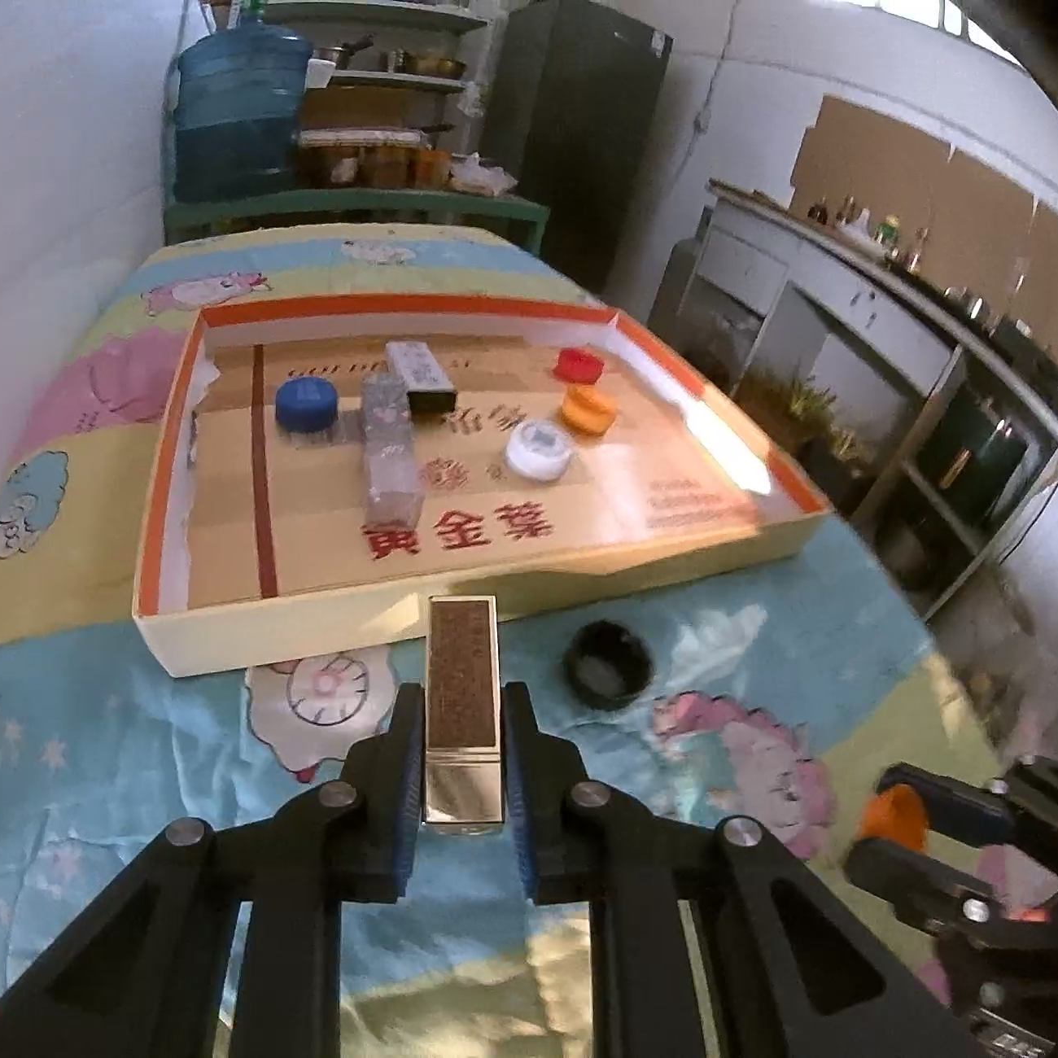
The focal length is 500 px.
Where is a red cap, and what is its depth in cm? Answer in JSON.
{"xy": [577, 365], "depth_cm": 28.9}
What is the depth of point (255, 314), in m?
0.255
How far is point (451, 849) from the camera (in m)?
0.119
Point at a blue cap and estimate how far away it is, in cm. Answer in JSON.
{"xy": [306, 402], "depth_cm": 20.5}
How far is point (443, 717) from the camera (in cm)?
11.1
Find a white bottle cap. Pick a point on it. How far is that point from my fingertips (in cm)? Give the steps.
Where the fingertips would meet: at (464, 698), depth ≈ 13.1 cm
White bottle cap: at (541, 449), depth ≈ 21.6 cm
Ahead = object depth − fingertip depth = 21.6 − 13.1 = 8.5 cm
Right of the fingertips ≈ 3.4 cm
Down from the fingertips ≈ -8.7 cm
Straight-line distance = √(ahead² + right² + down²) = √(8.5² + 3.4² + (-8.7)²) = 12.6 cm
